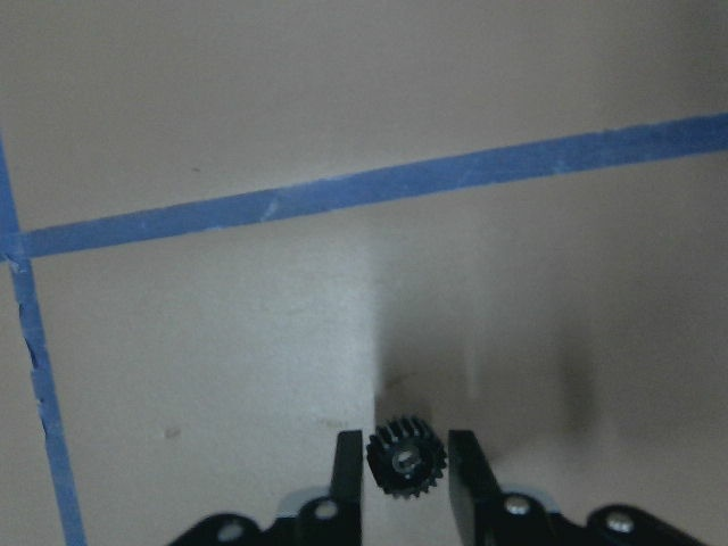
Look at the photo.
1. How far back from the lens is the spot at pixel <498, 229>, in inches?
around 6.1 inches
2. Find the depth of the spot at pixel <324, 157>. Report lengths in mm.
around 164 millimeters
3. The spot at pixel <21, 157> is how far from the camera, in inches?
around 7.5 inches
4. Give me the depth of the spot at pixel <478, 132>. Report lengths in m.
around 0.153 meters
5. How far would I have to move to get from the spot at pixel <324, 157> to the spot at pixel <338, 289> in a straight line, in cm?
around 4.1 centimeters
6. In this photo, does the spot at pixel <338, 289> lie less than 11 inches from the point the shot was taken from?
yes
